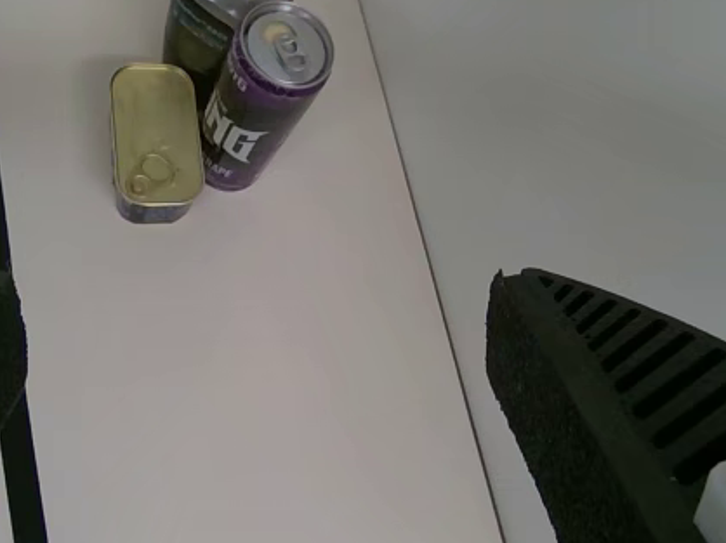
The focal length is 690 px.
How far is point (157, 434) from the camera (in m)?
0.435
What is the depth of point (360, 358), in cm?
49.7
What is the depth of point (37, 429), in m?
0.413
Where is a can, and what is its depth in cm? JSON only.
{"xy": [282, 49], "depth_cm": 37.3}
